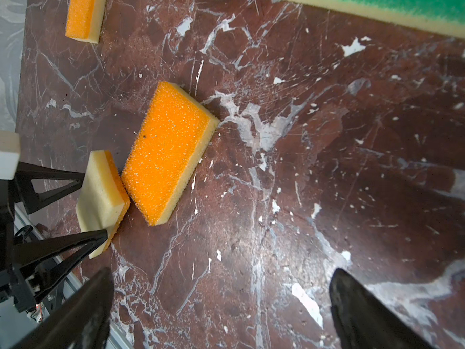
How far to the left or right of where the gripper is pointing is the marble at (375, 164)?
9.1 cm to the right
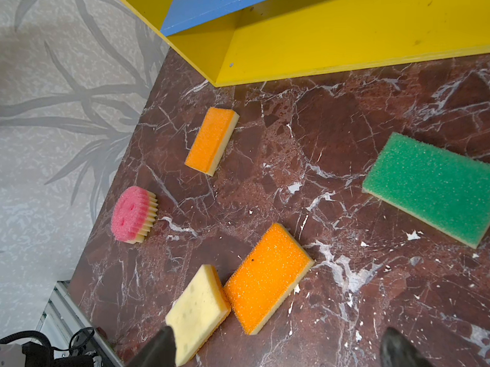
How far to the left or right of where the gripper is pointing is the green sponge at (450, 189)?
16.3 cm to the right
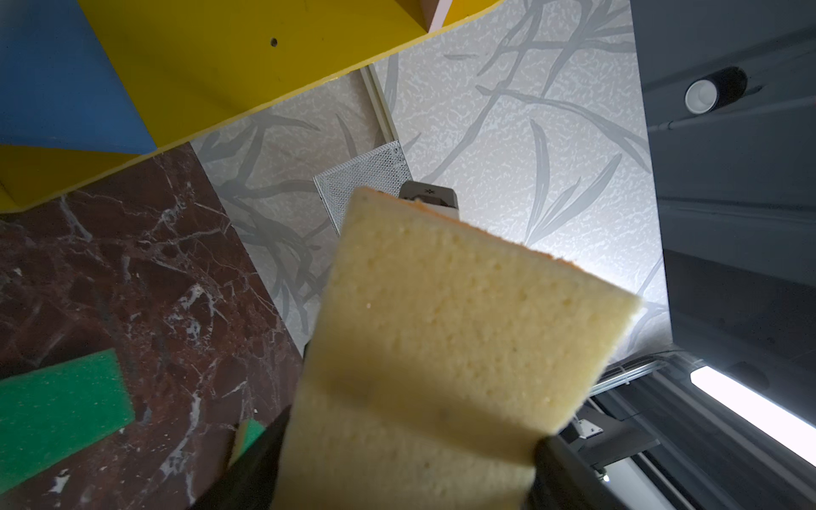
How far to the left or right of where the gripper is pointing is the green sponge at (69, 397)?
27.1 cm to the left
